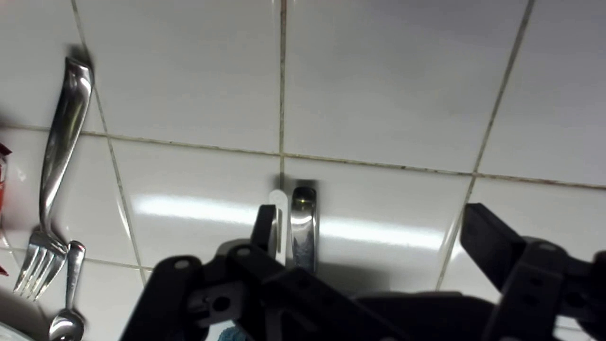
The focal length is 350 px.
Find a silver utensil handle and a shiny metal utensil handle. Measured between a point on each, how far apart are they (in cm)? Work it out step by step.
Silver utensil handle: at (304, 218), depth ≈ 22.3 cm
Shiny metal utensil handle: at (76, 90), depth ≈ 20.6 cm
Difference in the image plane ≈ 15.6 cm
Depth difference = 22.3 − 20.6 = 1.7 cm
Total distance = √(difference in the image plane² + depth difference²) = √(15.6² + 1.7²) = 15.7 cm
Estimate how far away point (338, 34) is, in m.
0.171
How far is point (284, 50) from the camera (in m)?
0.178
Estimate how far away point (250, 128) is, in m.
0.202
